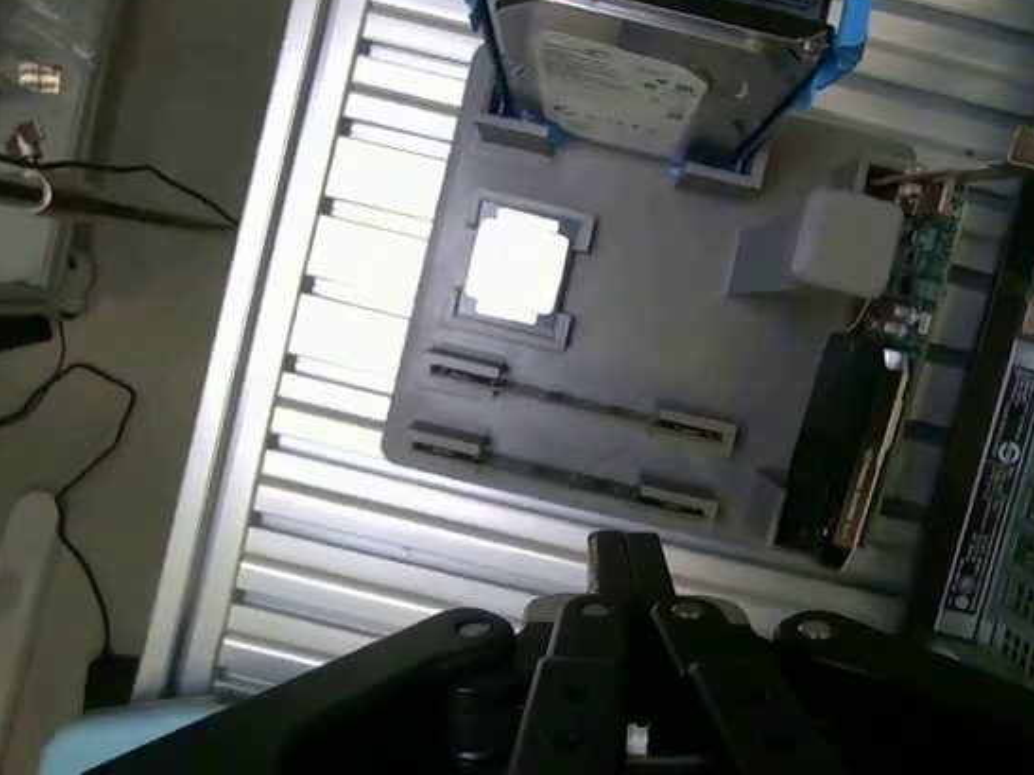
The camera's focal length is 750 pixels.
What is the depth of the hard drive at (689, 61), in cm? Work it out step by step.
Real size ≈ 9.7 cm
Endpoints: (492, 12), (796, 88)
Size in the image = √((796 - 492)² + (88 - 12)²) = 313 px
Distance = focal length · real size / size in the image = 750 · 9.7 / 313 = 23.2 cm
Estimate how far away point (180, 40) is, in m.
1.191
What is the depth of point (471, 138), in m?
0.355
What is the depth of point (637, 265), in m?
0.355
